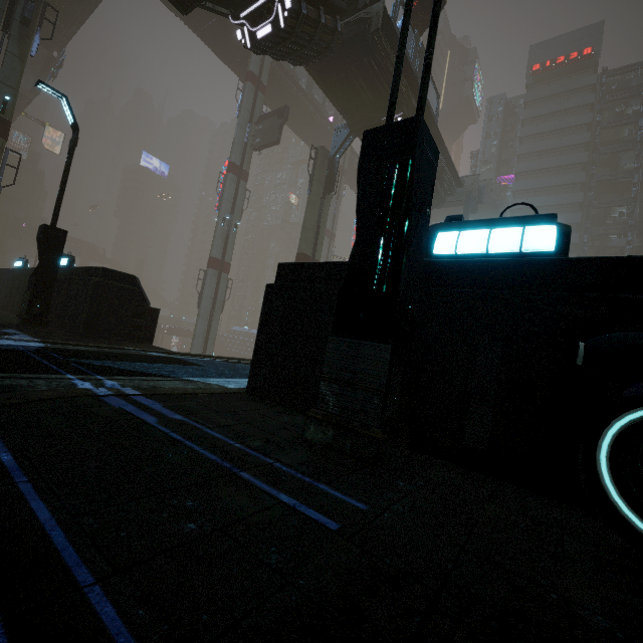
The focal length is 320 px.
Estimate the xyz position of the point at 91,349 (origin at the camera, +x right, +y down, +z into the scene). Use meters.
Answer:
(-4.76, 0.57, 6.67)

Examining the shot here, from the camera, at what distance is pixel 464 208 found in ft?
109

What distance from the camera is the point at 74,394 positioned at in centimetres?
304

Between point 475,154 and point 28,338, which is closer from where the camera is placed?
point 28,338

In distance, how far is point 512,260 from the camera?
305 centimetres

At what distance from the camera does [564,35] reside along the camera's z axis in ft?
164

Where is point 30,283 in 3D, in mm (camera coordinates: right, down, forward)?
(-8474, -1098, 9367)

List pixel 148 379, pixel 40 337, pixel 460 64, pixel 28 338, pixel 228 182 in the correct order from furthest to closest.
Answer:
1. pixel 460 64
2. pixel 228 182
3. pixel 40 337
4. pixel 28 338
5. pixel 148 379

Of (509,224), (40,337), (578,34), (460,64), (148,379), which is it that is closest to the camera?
(509,224)

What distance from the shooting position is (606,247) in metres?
45.5

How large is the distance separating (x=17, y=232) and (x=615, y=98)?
12054 centimetres

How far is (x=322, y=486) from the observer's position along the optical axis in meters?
2.02

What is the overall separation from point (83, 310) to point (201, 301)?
2041 cm

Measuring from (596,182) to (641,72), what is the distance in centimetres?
1646

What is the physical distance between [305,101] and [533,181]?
36.1 m

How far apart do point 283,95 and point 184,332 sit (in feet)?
148

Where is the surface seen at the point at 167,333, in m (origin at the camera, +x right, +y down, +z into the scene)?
(-29.58, 2.22, 61.66)

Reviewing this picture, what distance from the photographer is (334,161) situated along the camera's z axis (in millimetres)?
23234

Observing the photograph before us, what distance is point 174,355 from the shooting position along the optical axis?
8.30m

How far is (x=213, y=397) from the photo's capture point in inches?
160

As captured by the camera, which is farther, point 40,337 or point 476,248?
point 40,337

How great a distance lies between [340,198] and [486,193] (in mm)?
18471

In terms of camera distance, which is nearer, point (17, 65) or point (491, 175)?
point (17, 65)
